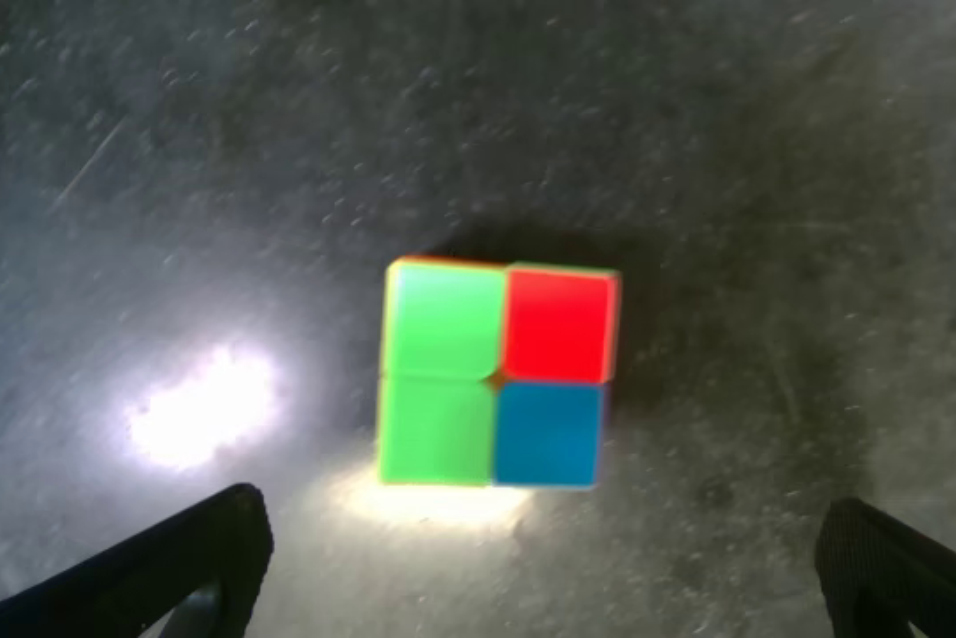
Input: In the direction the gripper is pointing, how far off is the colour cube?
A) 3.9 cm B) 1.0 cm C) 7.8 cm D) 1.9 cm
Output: A
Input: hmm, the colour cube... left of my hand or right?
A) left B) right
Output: A
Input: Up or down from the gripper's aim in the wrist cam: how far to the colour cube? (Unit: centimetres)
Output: 1.2 cm up
